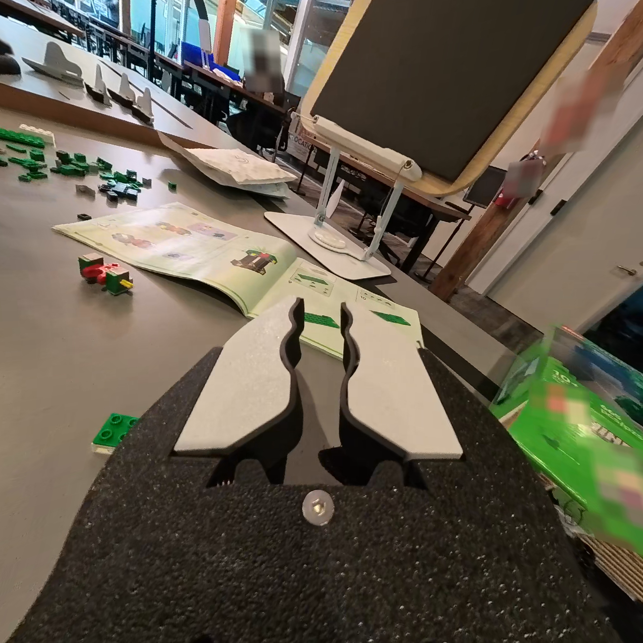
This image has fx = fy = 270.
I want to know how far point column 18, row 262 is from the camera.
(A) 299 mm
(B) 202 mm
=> (B)
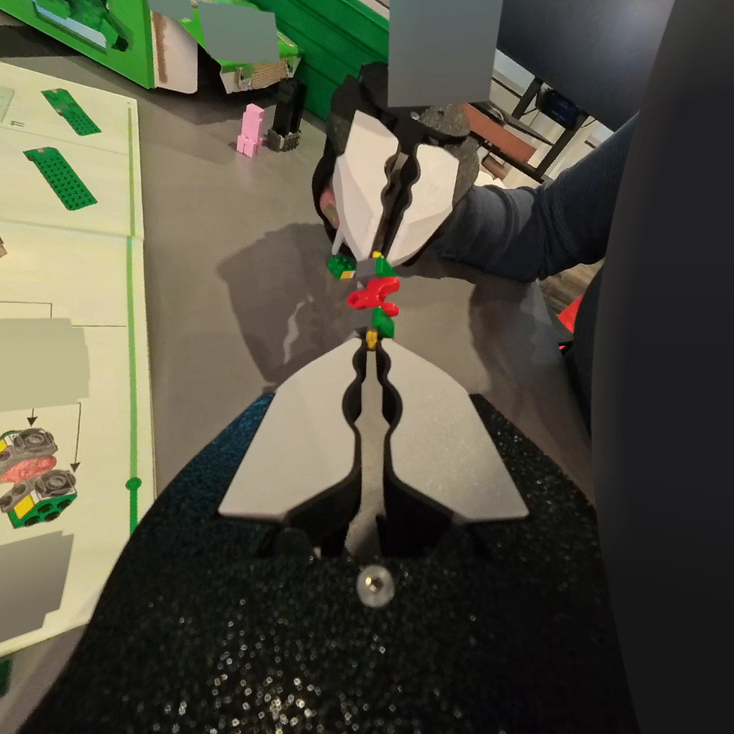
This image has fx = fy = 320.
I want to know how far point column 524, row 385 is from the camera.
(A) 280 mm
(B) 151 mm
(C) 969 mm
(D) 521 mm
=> (A)
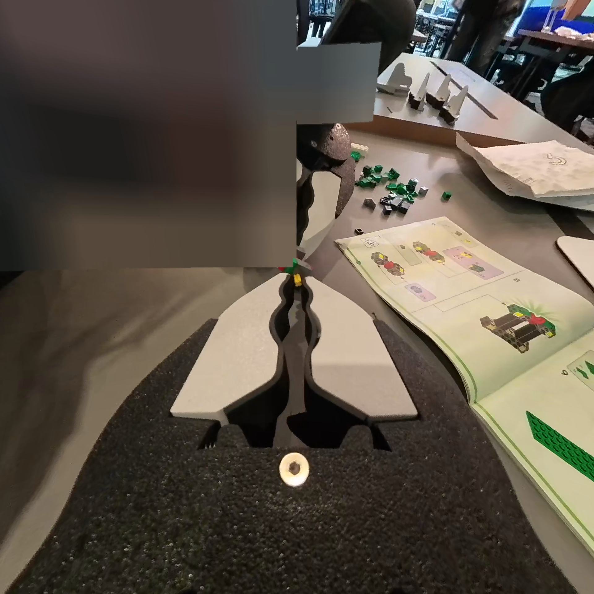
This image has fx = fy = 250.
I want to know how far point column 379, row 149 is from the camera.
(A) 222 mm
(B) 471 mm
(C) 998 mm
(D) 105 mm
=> (B)
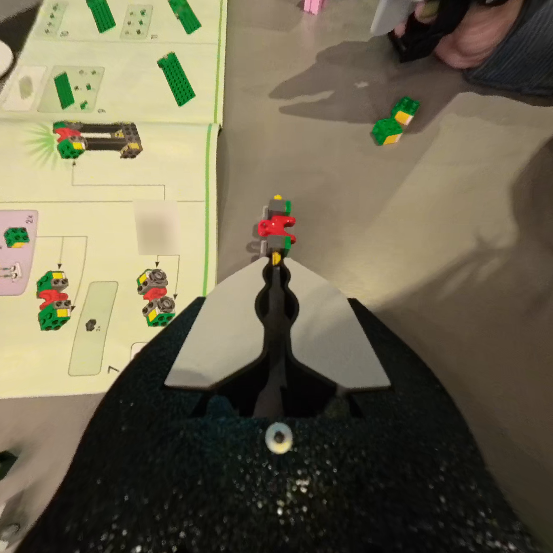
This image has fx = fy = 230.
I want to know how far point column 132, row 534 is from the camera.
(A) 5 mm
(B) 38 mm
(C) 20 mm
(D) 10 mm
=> (B)
